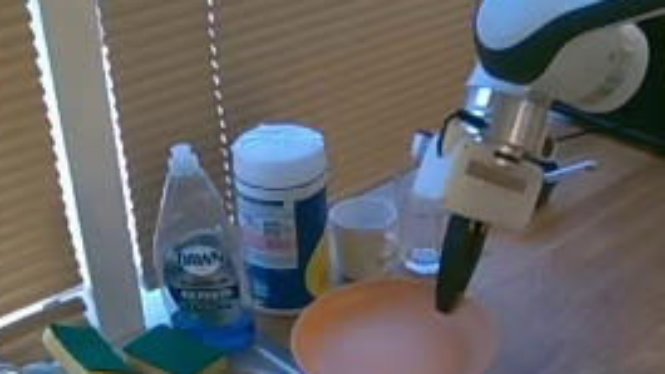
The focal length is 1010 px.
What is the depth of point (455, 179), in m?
0.956
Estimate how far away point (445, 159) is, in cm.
94.7
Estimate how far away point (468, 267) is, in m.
1.038
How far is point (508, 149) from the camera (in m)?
1.004
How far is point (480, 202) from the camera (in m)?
1.007
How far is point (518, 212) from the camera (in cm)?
107.8
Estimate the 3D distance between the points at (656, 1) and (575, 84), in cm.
12.9
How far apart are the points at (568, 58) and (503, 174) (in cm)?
18.8
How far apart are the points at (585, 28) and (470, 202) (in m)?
0.224
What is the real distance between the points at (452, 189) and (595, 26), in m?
0.210
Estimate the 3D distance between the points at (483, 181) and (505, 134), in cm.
5.2
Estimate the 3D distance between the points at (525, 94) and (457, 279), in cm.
19.8
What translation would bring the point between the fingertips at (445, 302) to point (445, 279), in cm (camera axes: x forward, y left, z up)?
-1.1, 0.1, 2.4
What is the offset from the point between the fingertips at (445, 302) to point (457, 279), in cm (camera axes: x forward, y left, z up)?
-1.5, -1.2, 2.4
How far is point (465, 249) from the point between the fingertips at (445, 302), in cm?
6.1
